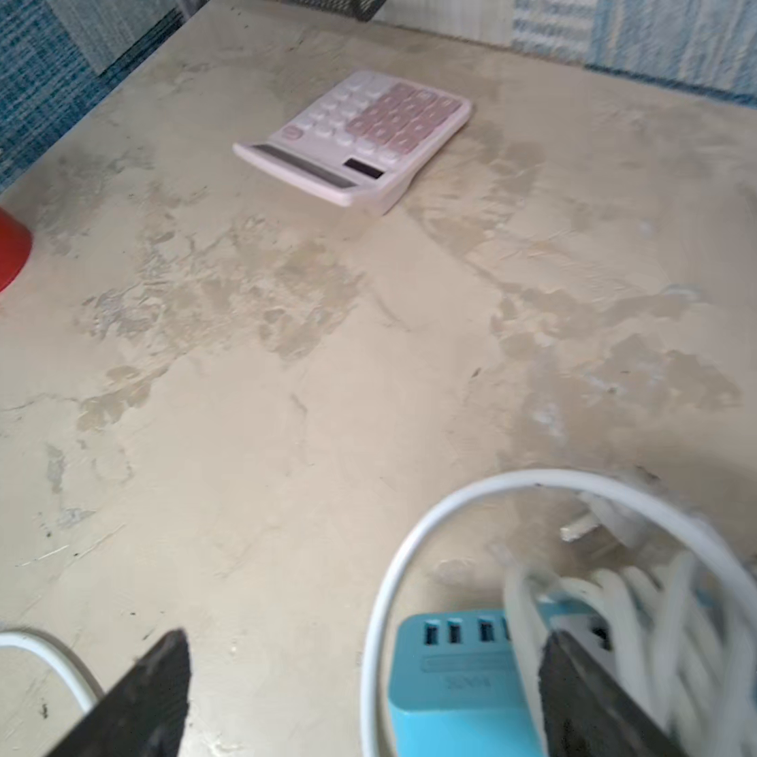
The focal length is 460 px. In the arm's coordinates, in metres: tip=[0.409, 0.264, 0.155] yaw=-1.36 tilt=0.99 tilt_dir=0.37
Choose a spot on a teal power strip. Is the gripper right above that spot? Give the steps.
Teal power strip: at (463, 727)
Where the gripper would land: (423, 671)
Error right in the image ≈ 0.013 m
Error up in the image ≈ -0.016 m
Image right, in the arm's axes = (cos(yaw), sin(yaw)) = (cos(-1.36), sin(-1.36)) = (0.209, -0.978)
Image up, in the arm's axes = (-sin(yaw), cos(yaw)) = (0.978, 0.209)
Move = error right × image right + error up × image up = 0.013 × (0.209, -0.978) + (-0.016) × (0.978, 0.209) = (-0.013, -0.016) m
Goal = tip + move = (0.409, 0.264) + (-0.013, -0.016) = (0.396, 0.248) m
Length of the move = √((-0.013)² + (-0.016)²) = 0.021 m
Lined up (within 0.02 m)? 0.021 ≥ 0.02, so no
